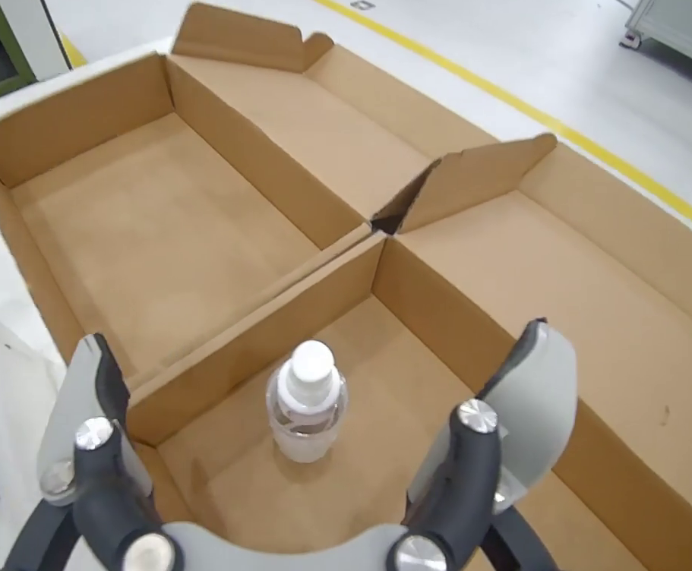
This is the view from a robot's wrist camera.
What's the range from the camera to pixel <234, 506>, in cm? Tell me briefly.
Estimated at 20.9 centimetres.

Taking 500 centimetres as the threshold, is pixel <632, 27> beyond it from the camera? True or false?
False

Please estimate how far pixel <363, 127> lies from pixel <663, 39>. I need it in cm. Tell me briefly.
About 247.5 centimetres.

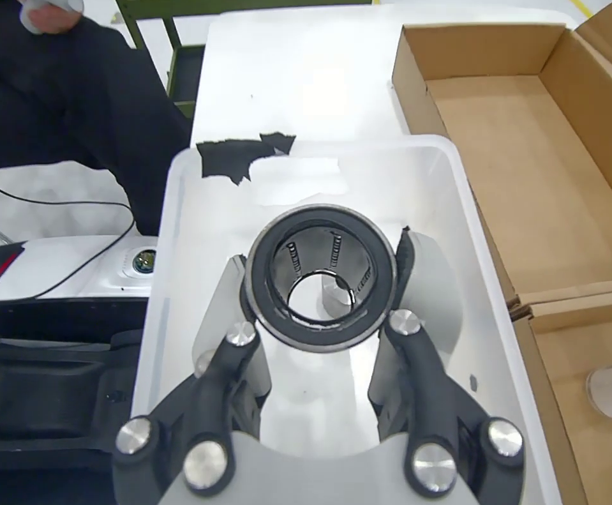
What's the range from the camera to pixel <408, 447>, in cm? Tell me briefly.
Estimated at 5.9 centimetres.

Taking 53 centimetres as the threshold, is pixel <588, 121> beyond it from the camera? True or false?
False

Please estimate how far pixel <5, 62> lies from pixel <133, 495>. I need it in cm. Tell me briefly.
About 63.8 centimetres.

